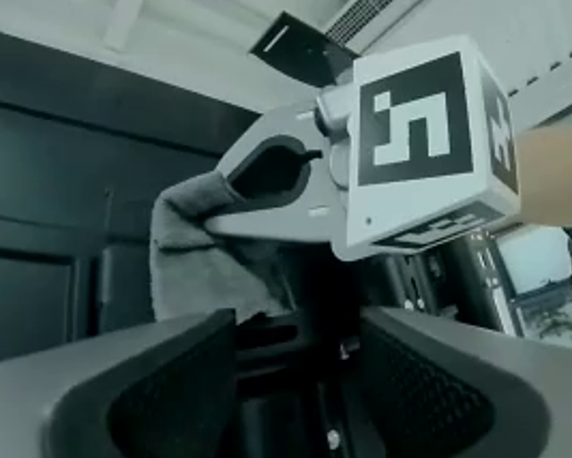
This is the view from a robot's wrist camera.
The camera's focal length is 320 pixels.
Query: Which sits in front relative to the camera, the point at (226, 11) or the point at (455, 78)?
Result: the point at (455, 78)
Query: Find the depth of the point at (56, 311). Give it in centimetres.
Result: about 23.5 centimetres
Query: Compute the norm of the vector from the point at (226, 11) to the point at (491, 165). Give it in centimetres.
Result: about 181.6 centimetres
